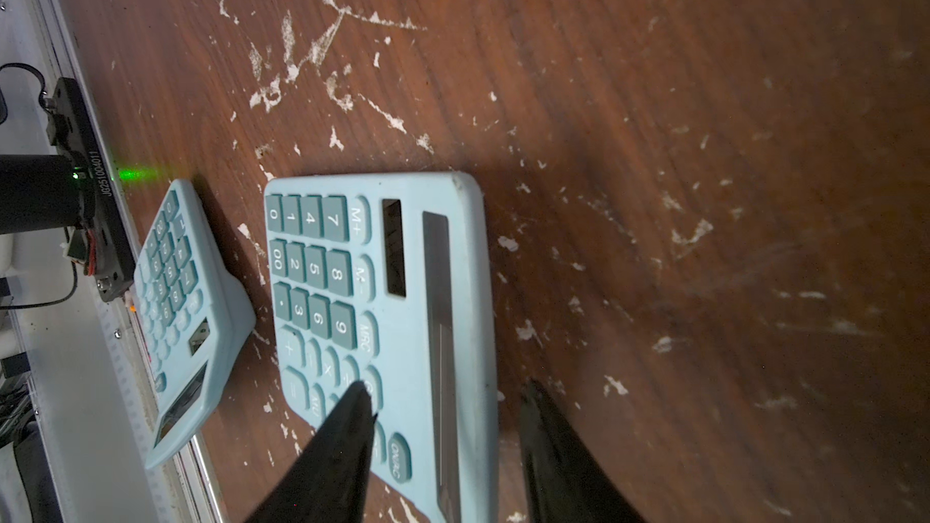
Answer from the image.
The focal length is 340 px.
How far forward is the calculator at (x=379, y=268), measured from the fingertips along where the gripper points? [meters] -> 0.042 m.
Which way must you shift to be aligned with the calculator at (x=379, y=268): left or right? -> Left.
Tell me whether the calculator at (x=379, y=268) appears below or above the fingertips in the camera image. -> Above.
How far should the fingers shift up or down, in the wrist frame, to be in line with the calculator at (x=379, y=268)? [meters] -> 0.013 m up.
